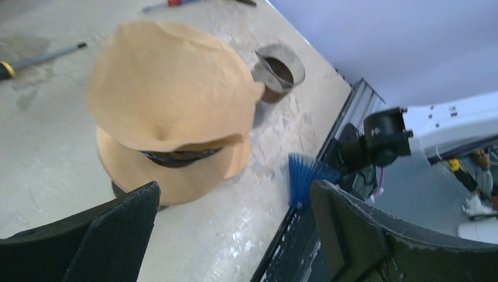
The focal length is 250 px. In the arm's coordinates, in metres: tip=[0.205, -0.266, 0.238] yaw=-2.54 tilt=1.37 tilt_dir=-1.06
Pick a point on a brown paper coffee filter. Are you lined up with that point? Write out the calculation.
Brown paper coffee filter: at (175, 92)
Where the gripper would land, going straight down: (168, 238)
Gap right in the picture ~ -0.042 m (measured in the arm's xy plane; from this camera angle, the point appears right of the landing spot)
Gap up in the picture ~ 0.088 m
Picture right, in the arm's axes = (cos(yaw), sin(yaw)) = (cos(-2.54), sin(-2.54)) = (-0.824, -0.566)
Picture up, in the arm's axes = (-sin(yaw), cos(yaw)) = (0.566, -0.824)
Move = gap right * picture right + gap up * picture up = -0.042 * (-0.824, -0.566) + 0.088 * (0.566, -0.824) = (0.084, -0.049) m
Target = tip + move = (0.205, -0.266) + (0.084, -0.049) = (0.289, -0.315) m
Length of the move = sqrt(0.084**2 + (-0.049)**2) = 0.097 m
Lined up (within 0.02 m)? 0.097 >= 0.02, so no
